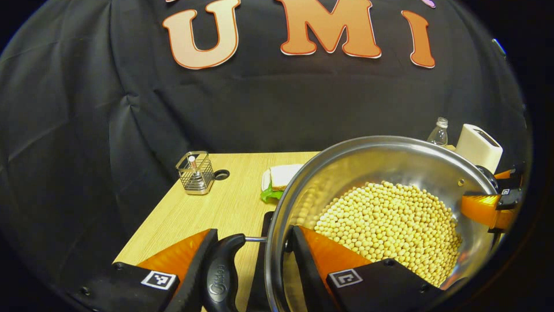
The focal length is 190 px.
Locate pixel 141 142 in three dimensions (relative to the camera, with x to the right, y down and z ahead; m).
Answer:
(-0.577, -0.061, 0.639)

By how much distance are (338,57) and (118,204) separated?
1017 millimetres

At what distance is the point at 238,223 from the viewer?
392mm

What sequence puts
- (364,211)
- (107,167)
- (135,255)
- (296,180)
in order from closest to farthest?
(296,180)
(364,211)
(135,255)
(107,167)

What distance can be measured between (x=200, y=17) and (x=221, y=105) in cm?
39.2

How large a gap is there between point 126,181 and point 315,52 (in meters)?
0.885

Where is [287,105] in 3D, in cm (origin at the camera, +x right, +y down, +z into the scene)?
(4.1, -19.3, 60.5)

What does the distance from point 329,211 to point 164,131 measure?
0.738m

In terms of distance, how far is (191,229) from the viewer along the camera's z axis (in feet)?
1.197

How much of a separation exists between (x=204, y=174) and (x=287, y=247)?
0.418 m

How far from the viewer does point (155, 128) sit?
25.62 inches

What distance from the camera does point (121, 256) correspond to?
241 mm

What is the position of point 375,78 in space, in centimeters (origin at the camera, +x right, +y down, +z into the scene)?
(36.0, -29.7, 53.0)

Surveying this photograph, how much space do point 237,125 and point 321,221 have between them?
1.815 ft

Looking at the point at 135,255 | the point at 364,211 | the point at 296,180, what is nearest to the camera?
the point at 296,180

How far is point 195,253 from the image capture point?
0.089 meters

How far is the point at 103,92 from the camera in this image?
1.391ft

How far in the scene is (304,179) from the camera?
151mm

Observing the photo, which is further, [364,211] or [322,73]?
[322,73]

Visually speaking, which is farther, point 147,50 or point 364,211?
point 147,50

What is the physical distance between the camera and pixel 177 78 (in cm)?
55.3

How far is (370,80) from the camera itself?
0.536m
